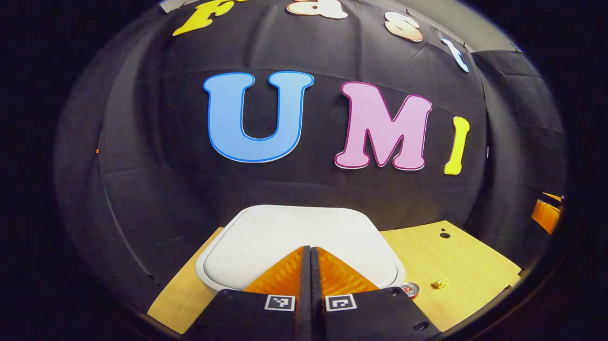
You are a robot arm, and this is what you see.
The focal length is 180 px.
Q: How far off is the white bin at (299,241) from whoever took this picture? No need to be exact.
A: 191mm.
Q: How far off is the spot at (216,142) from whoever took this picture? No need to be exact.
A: 449mm.
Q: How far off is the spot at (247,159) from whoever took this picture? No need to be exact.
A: 478mm.
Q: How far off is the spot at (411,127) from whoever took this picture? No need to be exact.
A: 493mm.
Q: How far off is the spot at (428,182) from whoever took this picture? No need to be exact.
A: 574mm.
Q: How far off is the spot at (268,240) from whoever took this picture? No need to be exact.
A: 189mm.
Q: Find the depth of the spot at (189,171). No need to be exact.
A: 485mm.
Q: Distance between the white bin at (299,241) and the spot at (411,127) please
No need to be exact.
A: 550mm.
